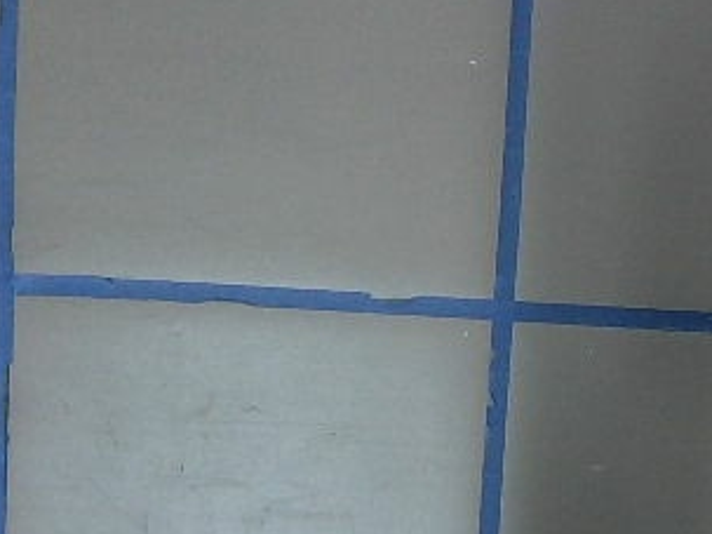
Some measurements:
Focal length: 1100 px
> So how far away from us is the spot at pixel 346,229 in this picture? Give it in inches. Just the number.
20.8
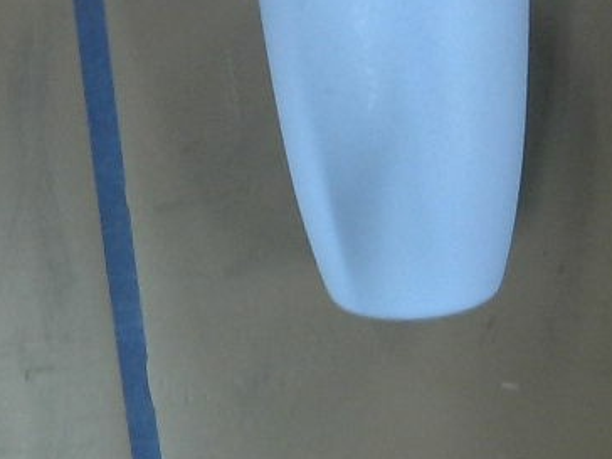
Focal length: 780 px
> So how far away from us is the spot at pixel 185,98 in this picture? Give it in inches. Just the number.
10.3
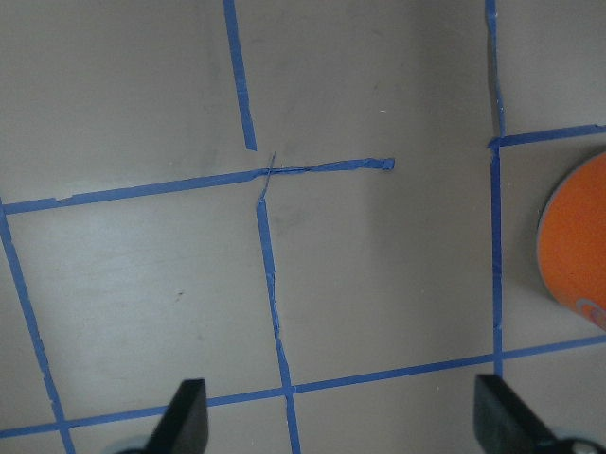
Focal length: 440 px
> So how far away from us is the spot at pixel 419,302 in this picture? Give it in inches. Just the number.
18.4
